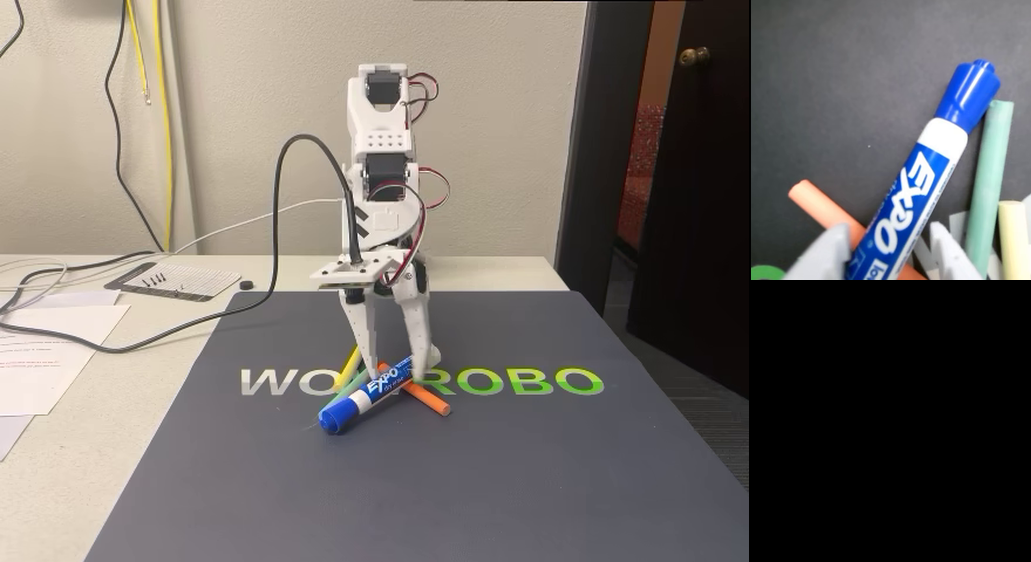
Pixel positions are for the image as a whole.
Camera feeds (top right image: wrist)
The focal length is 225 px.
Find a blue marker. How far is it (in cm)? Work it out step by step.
Pixel: (934, 176)
Opposite edges: (904, 163), (945, 186)
Size in the image = √((945 − 904)² + (186 − 163)²) = 47 px
True size ≈ 1.6 cm
Distance = focal length × true size ÷ size in the image = 225 × 1.6 ÷ 47 = 7.7 cm
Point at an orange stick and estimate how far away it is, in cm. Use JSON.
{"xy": [820, 205], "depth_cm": 9.4}
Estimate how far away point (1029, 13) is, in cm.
9.4
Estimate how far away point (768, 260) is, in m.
0.10
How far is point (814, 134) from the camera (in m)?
0.10
